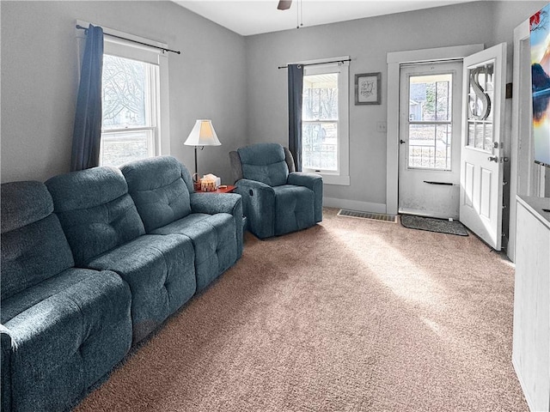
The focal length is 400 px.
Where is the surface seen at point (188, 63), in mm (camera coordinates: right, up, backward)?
(-973, 1602, -4480)

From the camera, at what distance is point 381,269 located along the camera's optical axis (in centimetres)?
339

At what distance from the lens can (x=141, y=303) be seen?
225 centimetres

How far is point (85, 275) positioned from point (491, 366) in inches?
86.1

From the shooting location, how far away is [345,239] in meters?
4.23

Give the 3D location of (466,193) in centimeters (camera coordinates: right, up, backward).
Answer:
(216, 14, -449)

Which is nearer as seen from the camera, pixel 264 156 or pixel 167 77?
pixel 167 77

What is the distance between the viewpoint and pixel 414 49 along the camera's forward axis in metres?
4.81

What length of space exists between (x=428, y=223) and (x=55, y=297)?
412 centimetres

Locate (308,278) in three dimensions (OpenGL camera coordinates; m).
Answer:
(0.27, -0.59, -3.23)

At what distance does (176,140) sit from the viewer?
14.3 feet

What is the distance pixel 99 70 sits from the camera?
10.2 feet

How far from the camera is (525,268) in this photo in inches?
69.5

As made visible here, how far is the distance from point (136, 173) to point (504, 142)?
3.28m

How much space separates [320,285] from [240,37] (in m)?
4.04

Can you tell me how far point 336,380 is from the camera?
195 cm

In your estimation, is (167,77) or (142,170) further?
(167,77)

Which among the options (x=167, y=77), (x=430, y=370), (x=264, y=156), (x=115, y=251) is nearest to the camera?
(x=430, y=370)

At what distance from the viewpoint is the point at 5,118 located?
8.52 feet

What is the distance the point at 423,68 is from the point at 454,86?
0.43 meters

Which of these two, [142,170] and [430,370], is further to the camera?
[142,170]

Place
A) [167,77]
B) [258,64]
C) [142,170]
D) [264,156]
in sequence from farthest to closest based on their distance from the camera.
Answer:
[258,64]
[264,156]
[167,77]
[142,170]

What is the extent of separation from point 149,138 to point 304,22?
2.64 m
